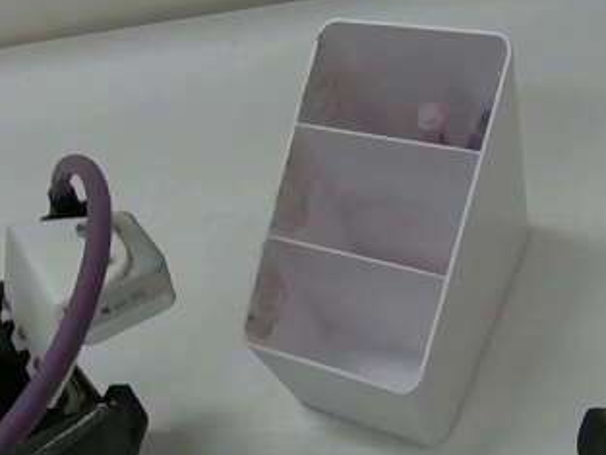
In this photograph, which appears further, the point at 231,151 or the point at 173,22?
the point at 173,22

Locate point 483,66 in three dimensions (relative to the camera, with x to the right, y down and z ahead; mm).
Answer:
(81, -71, 346)

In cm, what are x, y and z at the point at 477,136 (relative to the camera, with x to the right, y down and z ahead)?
(8.3, -4.3, 36.5)

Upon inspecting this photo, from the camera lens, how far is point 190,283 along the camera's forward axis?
48.4 centimetres

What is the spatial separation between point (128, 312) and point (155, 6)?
16.83 inches

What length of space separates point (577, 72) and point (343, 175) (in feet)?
0.64

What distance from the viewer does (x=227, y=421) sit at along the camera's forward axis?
16.34 inches

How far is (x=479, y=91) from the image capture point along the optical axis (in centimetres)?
35.6

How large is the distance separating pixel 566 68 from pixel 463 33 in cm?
17.6

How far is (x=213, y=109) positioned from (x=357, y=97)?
0.20m

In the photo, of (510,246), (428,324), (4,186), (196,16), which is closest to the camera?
(428,324)

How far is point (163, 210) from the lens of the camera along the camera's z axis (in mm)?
530

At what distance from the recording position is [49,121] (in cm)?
63.2

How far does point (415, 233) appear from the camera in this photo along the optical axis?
396mm

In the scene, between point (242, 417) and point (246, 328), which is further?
point (242, 417)

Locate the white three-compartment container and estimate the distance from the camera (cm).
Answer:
(488,252), 35.8 cm

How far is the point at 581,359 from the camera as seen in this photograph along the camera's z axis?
1.212ft

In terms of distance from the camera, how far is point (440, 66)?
360mm
